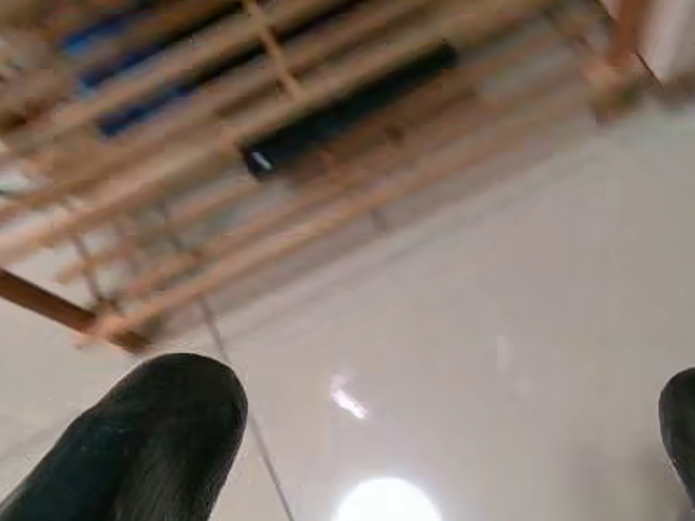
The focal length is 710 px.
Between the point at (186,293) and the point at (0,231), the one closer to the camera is the point at (0,231).
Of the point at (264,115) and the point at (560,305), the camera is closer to the point at (264,115).
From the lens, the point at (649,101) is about 30.9 in away.
